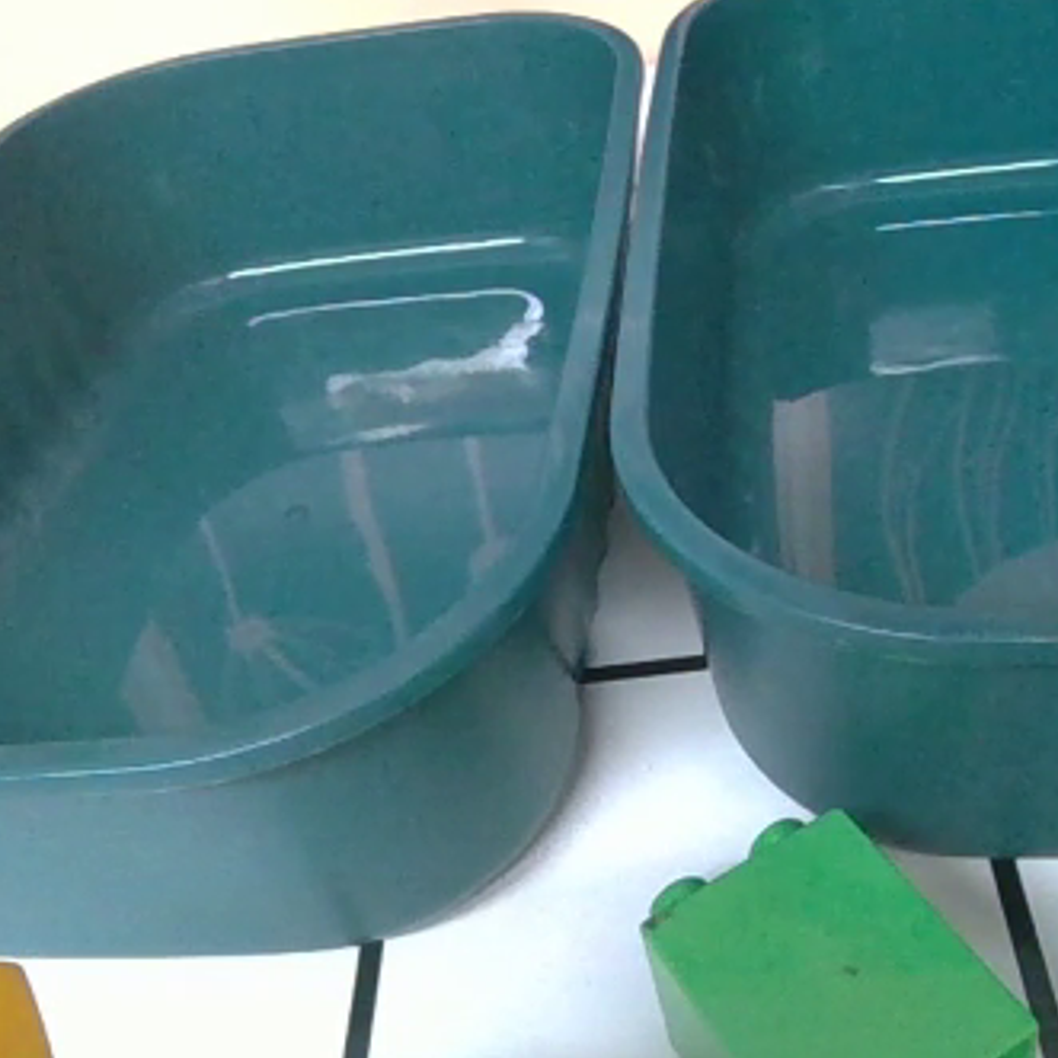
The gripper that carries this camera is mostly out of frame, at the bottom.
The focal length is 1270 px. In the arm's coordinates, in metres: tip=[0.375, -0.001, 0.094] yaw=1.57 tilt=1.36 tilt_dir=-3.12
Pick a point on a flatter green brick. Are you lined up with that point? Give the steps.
Flatter green brick: pixel (858, 1050)
Going straight down, the gripper lands: below the image
Error right in the image ≈ 0.018 m
Error up in the image ≈ 0.026 m
Image right, in the arm's axes = (cos(yaw), sin(yaw)) = (cos(1.57), sin(1.57)) = (0.001, 1.000)
Image up, in the arm's axes = (-sin(yaw), cos(yaw)) = (-1.000, 0.001)
Move = error right × image right + error up × image up = 0.018 × (0.001, 1.000) + 0.026 × (-1.000, 0.001) = (-0.026, 0.018) m
New position = tip + move = (0.375, -0.001) + (-0.026, 0.018) = (0.349, 0.017) m
Distance to move = √((-0.026)² + 0.018²) = 0.032 m
Lined up (within 0.02 m)? 0.032 ≥ 0.02, so no
